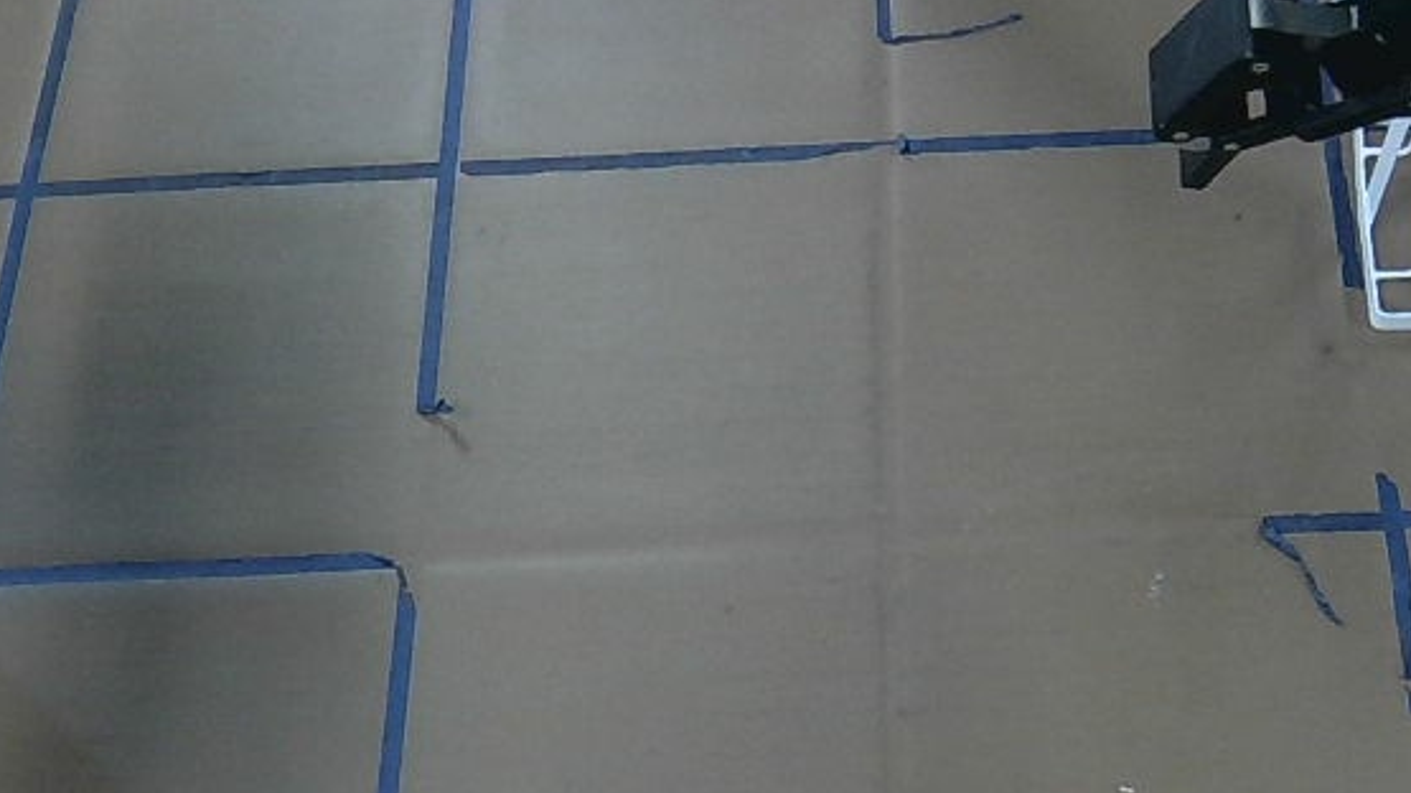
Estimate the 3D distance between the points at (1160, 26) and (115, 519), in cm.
62.8
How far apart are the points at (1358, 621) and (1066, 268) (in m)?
0.242
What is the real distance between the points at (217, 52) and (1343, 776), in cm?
75.2
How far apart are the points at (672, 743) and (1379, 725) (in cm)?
33.3
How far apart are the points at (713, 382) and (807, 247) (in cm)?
9.5
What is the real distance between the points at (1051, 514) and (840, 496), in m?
0.106
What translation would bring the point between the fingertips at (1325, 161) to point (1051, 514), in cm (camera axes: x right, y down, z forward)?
-5.6, 10.7, 30.2
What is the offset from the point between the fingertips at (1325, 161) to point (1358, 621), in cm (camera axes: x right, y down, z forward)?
8.9, 15.9, 27.5
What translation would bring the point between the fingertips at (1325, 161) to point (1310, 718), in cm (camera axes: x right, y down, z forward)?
6.1, 20.4, 25.5
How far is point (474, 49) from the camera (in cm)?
103.2
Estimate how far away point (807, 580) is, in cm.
87.4
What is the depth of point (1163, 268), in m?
0.942
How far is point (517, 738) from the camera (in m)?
0.855
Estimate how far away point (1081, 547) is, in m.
0.874
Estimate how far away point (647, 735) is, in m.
0.845
